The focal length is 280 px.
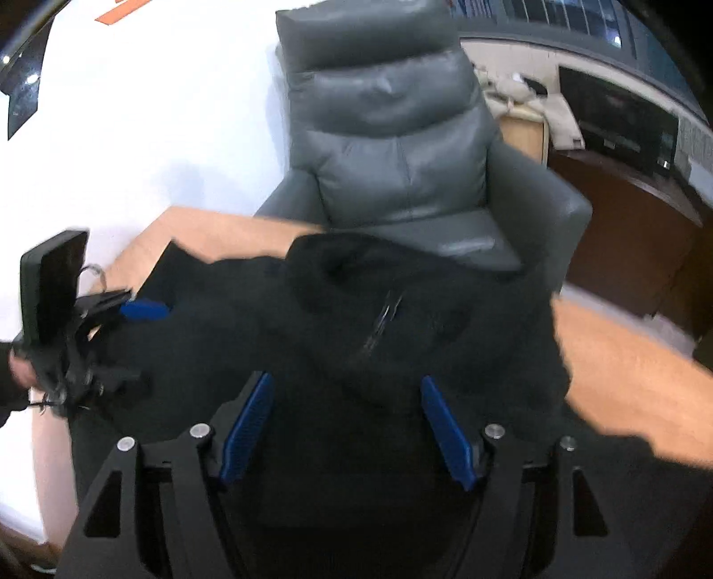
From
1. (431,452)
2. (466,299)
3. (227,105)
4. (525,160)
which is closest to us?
(431,452)

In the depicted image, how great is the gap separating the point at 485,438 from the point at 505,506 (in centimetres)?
2.7

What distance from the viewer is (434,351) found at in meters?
0.148

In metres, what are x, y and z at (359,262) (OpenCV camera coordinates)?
(0.010, -0.031, 0.204)

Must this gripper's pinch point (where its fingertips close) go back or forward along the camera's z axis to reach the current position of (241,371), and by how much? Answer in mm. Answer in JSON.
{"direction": "forward", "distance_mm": 31}

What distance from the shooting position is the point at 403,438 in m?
0.115

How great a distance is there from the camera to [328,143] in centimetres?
70.8

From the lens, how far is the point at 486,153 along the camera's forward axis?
601mm

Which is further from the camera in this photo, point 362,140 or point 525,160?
point 362,140

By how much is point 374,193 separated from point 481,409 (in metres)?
0.705

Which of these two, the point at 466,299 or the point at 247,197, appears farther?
the point at 247,197

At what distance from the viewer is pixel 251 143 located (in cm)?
74.5

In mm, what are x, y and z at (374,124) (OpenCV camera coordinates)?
(77, -504, 650)

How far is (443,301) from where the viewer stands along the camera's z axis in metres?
0.167

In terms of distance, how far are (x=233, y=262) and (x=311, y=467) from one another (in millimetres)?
206

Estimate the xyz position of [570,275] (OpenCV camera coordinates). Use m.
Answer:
(0.877, -0.114, 0.811)

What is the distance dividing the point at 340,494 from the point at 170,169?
83.2 cm

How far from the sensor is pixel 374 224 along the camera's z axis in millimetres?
776

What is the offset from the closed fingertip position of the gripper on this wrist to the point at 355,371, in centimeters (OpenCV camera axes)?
(0.4, 0.0, 1.6)

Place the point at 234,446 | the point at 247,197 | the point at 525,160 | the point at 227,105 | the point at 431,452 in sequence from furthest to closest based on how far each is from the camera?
the point at 247,197 > the point at 227,105 > the point at 525,160 > the point at 431,452 > the point at 234,446

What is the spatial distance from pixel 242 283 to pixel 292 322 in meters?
0.075

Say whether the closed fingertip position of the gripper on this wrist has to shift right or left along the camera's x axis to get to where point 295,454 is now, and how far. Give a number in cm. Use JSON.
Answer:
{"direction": "left", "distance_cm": 2.6}

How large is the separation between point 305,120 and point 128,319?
75.3 centimetres

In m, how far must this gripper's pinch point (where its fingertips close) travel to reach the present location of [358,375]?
0.014

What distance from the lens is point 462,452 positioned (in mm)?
66

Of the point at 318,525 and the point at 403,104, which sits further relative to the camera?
the point at 403,104

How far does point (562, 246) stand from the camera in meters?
0.382
